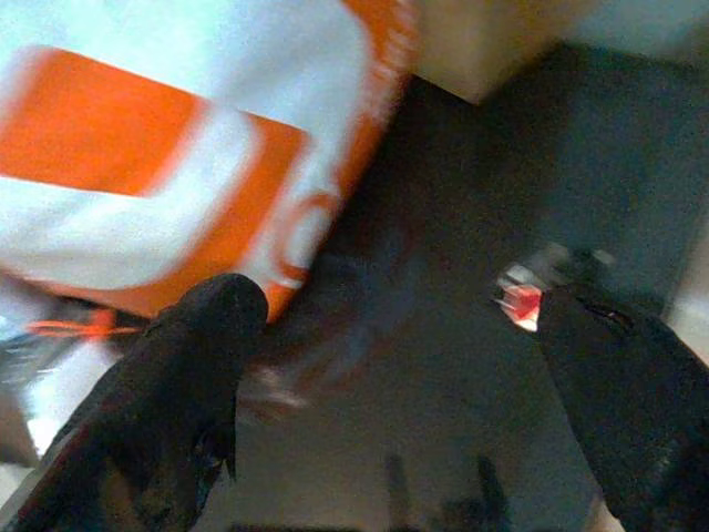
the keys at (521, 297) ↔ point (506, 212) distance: 7 centimetres
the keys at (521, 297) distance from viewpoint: 27 centimetres
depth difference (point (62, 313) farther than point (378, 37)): 4 centimetres
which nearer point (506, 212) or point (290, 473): Point (290, 473)
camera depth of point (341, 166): 28 centimetres
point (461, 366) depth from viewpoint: 26 centimetres
